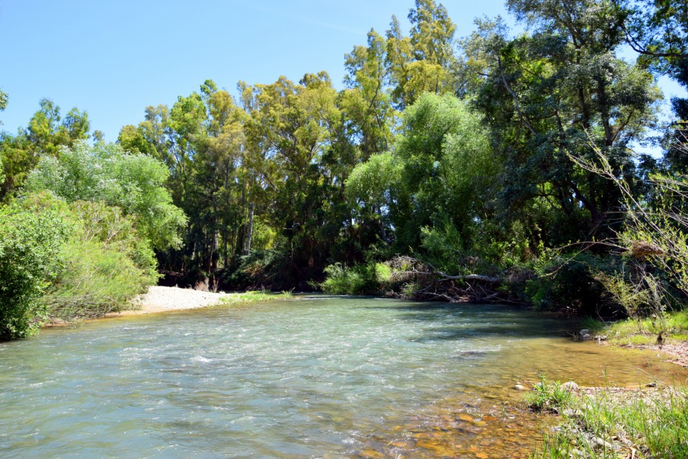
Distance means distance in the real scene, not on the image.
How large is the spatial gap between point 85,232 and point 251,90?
3292 cm

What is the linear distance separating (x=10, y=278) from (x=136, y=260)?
13573 millimetres

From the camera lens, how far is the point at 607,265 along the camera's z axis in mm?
13930

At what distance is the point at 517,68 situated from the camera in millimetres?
22438

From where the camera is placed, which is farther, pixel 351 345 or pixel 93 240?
pixel 93 240

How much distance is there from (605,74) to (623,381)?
15.6 metres

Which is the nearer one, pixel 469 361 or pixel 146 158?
pixel 469 361

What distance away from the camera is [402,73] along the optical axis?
37000mm

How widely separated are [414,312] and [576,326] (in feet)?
21.2

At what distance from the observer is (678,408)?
13.0 feet

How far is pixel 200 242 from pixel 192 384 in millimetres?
43692

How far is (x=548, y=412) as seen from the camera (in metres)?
5.53

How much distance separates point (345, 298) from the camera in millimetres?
27391

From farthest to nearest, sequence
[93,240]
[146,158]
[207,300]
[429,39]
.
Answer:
[429,39] → [146,158] → [207,300] → [93,240]

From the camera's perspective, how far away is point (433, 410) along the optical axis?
5844 millimetres

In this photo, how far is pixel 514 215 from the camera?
22109 millimetres

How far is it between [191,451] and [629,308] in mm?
10088

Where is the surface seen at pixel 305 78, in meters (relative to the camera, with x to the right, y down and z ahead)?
(-3.81, -14.93, 44.53)

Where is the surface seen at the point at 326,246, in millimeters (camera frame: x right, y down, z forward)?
(-1624, 1532, 41125)

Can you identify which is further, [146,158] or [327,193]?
[327,193]

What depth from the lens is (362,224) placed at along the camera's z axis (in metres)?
38.2

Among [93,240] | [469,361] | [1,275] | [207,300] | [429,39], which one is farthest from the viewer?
[429,39]

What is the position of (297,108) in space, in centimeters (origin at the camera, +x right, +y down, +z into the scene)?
(-429, -1110, 4141)
